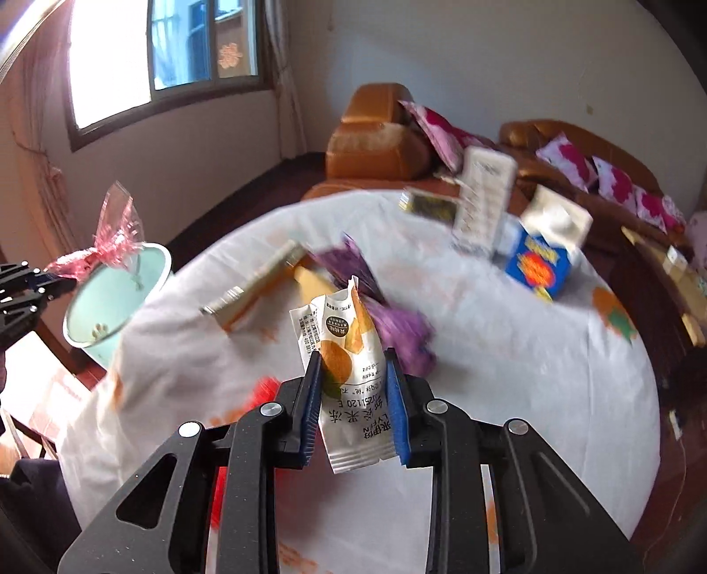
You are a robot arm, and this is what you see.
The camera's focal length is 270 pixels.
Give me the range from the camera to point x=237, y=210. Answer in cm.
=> about 187.4 centimeters
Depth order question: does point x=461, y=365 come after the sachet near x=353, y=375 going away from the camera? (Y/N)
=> Y
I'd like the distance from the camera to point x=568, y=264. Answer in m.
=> about 0.220 meters
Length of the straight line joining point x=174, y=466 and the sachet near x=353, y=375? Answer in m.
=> about 0.077 meters
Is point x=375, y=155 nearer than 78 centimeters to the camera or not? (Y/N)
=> N
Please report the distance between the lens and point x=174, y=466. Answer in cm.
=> about 5.1 centimeters
